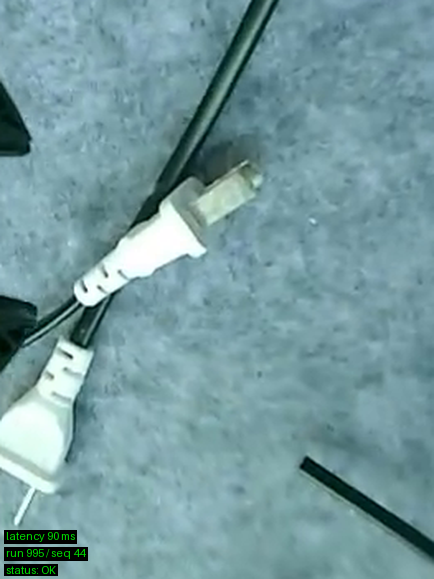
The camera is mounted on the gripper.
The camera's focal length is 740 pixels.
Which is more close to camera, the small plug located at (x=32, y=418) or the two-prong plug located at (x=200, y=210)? the two-prong plug
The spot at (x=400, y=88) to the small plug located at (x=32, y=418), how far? 12.6 centimeters
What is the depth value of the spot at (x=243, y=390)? 19.3 centimeters
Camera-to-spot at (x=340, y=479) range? 18.7 centimeters
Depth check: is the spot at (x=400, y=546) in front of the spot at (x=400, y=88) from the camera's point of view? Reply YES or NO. NO
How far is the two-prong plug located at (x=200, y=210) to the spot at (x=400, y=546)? 9.4 centimeters
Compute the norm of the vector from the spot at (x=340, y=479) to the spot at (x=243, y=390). 3.1 centimeters
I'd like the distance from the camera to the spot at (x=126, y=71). 18.1 centimeters
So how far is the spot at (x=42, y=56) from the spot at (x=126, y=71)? 2.5 centimeters
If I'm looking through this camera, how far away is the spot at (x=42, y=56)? 18.7 centimeters
